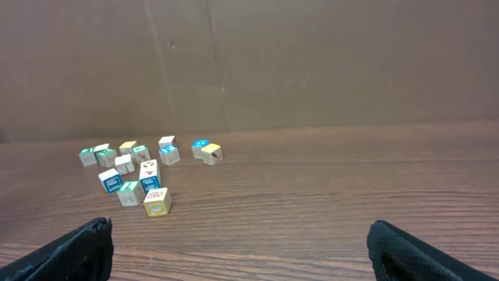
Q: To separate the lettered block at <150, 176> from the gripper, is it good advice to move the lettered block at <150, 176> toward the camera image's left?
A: Yes
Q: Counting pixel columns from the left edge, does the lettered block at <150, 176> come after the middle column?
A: No
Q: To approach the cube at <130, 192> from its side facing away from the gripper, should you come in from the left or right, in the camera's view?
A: Left
